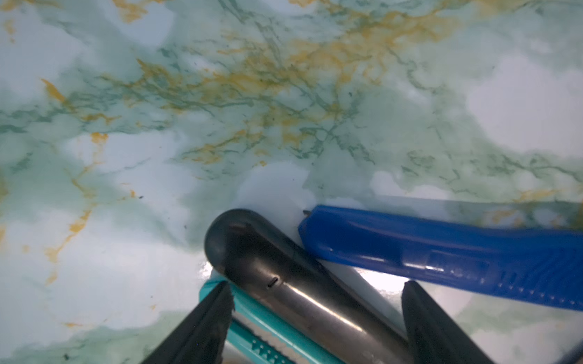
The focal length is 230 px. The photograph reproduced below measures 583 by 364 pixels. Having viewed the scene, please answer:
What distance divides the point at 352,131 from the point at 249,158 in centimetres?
4.4

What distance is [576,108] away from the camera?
88mm

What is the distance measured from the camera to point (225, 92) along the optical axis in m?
0.093

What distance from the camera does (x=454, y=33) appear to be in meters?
0.082

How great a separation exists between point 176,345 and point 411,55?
0.118 metres

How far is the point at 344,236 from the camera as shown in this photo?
0.332ft

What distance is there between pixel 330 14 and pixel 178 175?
8.6 cm

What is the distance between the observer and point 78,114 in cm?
9.9

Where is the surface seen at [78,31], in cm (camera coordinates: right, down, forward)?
(-7.7, -5.2, 8.9)

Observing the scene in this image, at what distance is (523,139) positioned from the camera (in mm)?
93

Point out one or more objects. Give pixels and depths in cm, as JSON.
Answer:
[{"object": "art knife", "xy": [293, 290], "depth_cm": 10.2}, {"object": "glossy marble table", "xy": [293, 72], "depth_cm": 9.0}, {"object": "blue plastic knife", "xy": [456, 254], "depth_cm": 9.8}, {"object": "ribbed teal knife", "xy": [274, 349], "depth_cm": 12.3}]

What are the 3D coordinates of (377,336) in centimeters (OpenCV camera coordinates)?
(3.8, 6.3, 10.6)

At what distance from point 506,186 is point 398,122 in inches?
2.33

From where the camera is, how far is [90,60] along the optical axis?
0.092 m

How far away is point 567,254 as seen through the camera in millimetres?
93
